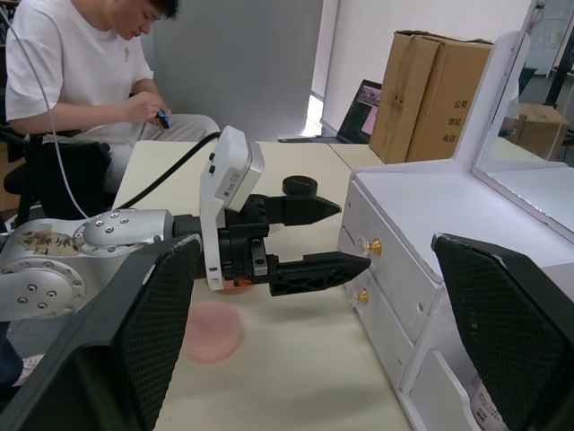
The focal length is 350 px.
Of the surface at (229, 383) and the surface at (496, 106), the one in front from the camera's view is the surface at (229, 383).
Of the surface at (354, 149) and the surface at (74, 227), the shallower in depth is the surface at (74, 227).
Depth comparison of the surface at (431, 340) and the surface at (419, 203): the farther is the surface at (419, 203).
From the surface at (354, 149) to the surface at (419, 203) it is 49.0 centimeters.
